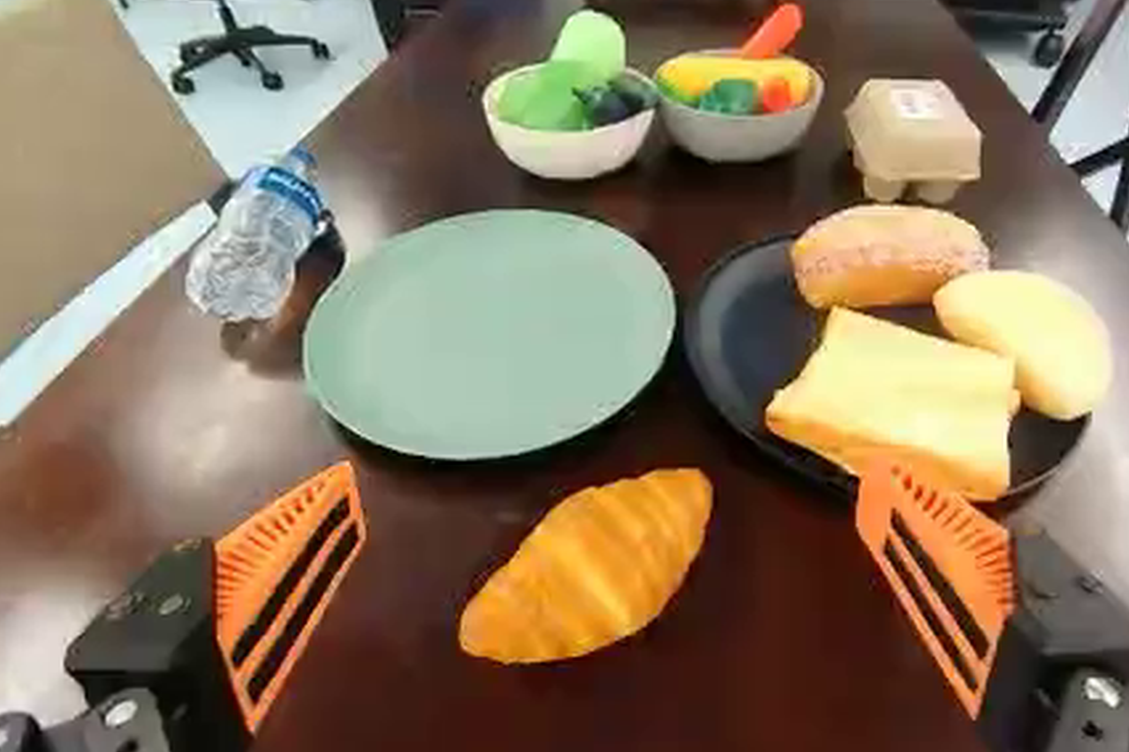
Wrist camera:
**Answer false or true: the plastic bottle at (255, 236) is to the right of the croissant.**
false

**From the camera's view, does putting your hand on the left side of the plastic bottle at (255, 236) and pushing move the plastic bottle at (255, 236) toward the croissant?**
yes

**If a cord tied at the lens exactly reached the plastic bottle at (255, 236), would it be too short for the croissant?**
no

